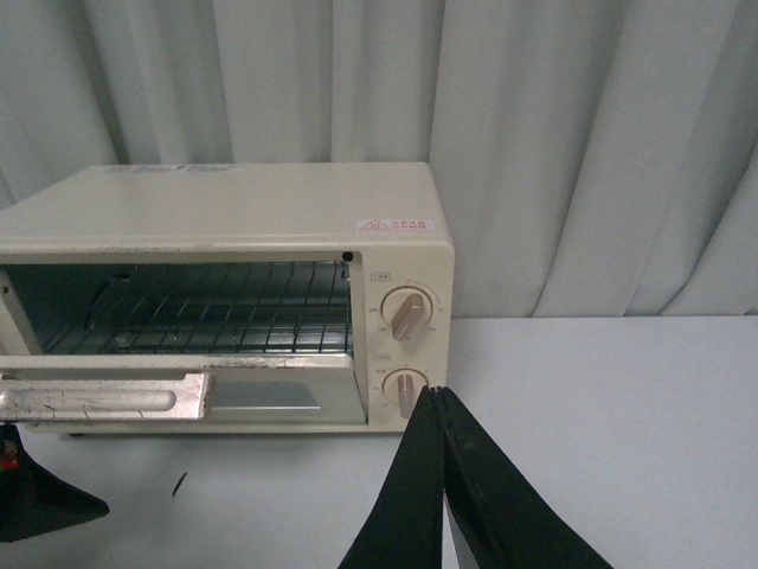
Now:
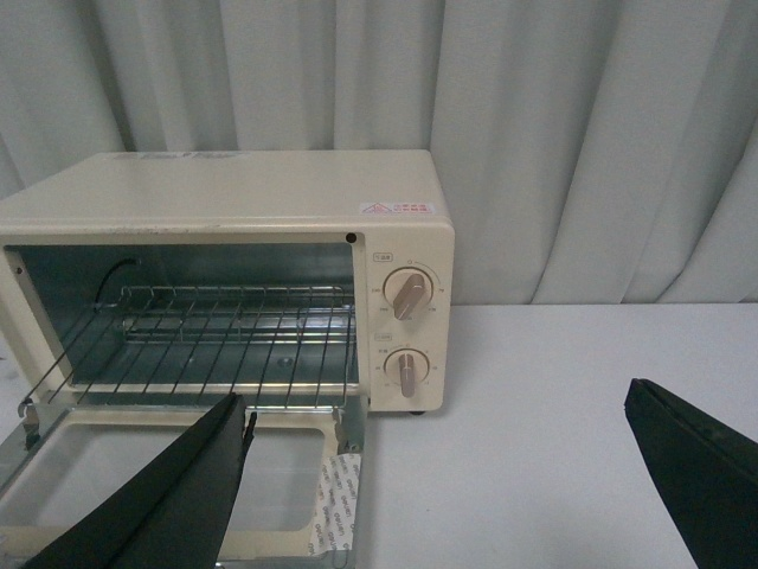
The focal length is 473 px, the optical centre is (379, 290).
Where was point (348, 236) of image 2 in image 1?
[345, 255]
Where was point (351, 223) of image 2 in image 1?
[347, 241]
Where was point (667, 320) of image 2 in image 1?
[670, 334]
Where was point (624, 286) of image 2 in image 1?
[627, 299]
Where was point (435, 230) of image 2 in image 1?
[434, 249]
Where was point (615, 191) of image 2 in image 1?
[617, 204]
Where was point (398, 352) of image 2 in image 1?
[397, 372]
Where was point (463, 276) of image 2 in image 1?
[463, 289]
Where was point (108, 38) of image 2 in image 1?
[101, 49]
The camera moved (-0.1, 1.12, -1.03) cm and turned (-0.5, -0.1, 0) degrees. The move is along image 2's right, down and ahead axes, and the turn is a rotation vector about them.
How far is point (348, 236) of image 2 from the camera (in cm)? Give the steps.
Match in image 1: (345, 255)
Lens distortion: small
Without the rotation = (345, 255) rotated by (0.5, 0.1, 0) degrees = (346, 251)
Disparity in y = 251 - 236 = 15 px
Pixels from centre = 251 - 290 = -39 px
Depth = (focal length * move down - pixels from centre * move ahead) / disparity = (473 * 1.12 - (-39) * (-1.03)) / 15 = (529.76 - 40.17) / 15 = 489.59 / 15 = 32.6 cm
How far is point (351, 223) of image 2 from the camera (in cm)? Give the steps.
Match in image 1: (347, 241)
Lens distortion: small
Without the rotation = (347, 241) rotated by (0.5, 0.1, 0) degrees = (348, 237)
Disparity in y = 237 - 223 = 14 px
Pixels from centre = 237 - 290 = -53 px
Depth = (focal length * move down - pixels from centre * move ahead) / disparity = (473 * 1.12 - (-53) * (-1.03)) / 14 = (529.76 - 54.59) / 14 = 475.17 / 14 = 33.9 cm
